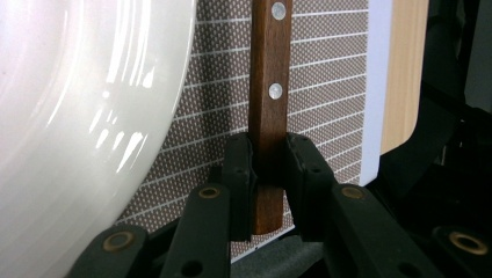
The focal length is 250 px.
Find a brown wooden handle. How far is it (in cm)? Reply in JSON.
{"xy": [270, 28], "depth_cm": 8.5}
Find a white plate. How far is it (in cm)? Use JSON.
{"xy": [94, 55], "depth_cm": 6.4}
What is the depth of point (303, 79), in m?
0.14
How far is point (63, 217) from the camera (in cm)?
6.6
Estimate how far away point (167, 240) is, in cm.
6.5
